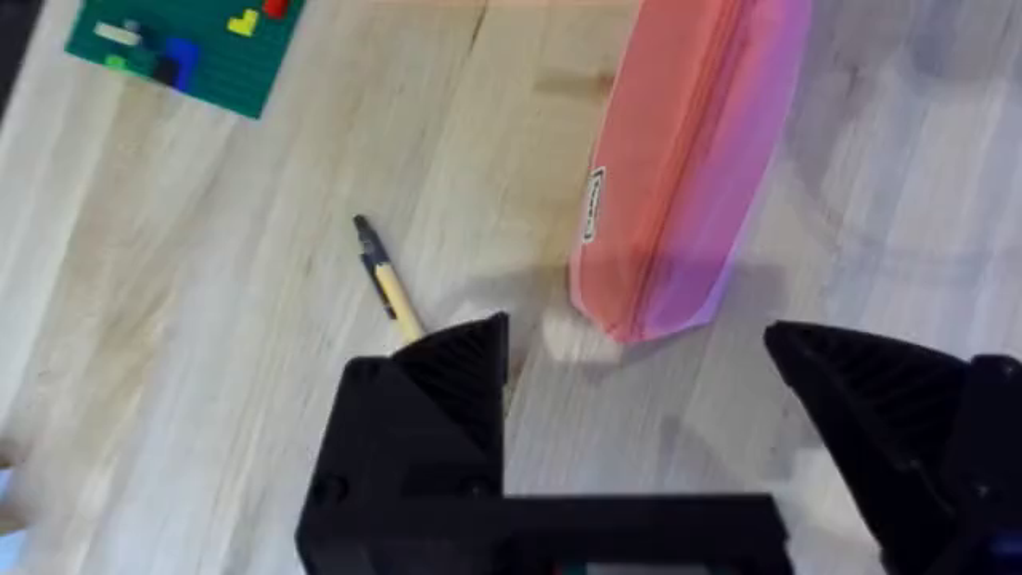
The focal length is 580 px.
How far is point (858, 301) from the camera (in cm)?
30.3
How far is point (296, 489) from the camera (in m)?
0.349
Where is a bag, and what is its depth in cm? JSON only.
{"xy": [708, 74], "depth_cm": 24.2}
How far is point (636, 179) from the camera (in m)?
0.252
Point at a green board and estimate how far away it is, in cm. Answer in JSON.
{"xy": [217, 64], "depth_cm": 37.8}
